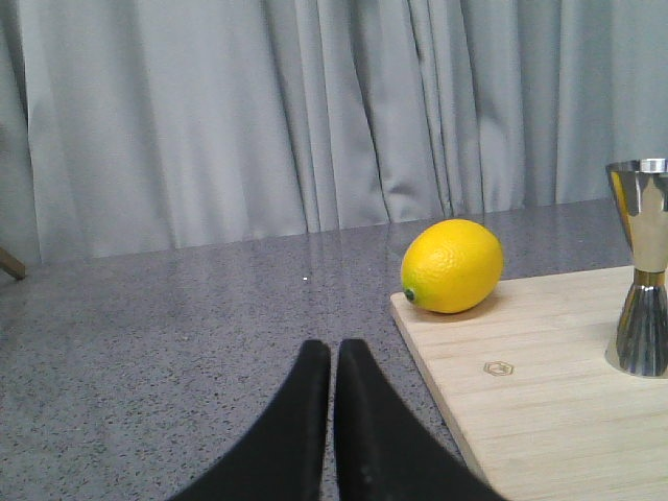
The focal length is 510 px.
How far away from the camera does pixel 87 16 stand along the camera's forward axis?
651 millimetres

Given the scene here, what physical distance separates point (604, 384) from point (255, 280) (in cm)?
37.4

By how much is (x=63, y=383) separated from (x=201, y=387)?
0.372ft

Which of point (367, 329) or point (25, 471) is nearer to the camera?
point (25, 471)

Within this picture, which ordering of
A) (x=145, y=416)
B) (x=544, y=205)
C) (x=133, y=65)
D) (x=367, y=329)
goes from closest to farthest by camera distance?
(x=145, y=416) → (x=367, y=329) → (x=133, y=65) → (x=544, y=205)

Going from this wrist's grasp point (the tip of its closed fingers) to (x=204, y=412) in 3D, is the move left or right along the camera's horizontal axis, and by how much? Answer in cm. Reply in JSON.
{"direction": "left", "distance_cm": 8.3}

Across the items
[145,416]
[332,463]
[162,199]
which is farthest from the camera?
[162,199]

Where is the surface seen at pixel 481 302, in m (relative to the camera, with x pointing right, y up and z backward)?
(0.115, -0.057, -0.405)

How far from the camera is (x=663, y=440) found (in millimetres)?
235

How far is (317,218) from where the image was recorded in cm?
76.0

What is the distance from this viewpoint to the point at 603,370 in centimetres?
29.8

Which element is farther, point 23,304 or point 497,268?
point 23,304

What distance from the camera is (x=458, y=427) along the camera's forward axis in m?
0.261

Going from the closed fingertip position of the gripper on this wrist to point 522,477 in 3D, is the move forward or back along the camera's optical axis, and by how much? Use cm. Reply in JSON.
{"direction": "forward", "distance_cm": 10.6}

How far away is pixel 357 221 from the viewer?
0.760 meters

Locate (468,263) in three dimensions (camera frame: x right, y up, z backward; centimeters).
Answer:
(9.4, -2.4, -36.1)

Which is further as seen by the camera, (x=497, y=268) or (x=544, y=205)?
(x=544, y=205)

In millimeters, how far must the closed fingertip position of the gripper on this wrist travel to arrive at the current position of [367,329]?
310

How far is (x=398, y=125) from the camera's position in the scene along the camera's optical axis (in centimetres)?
73.1

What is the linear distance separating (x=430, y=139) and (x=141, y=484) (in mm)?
587

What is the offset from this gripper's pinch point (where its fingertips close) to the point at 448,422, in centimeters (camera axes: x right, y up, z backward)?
(6.2, -7.1, -16.4)

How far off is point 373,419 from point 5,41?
0.759 metres

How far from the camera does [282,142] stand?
726 mm

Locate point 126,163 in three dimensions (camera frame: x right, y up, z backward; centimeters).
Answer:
(-28.5, 9.1, -70.9)

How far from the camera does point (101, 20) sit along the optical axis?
0.659 m

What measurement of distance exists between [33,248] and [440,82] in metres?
0.610

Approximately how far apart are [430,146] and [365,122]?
10.0 centimetres
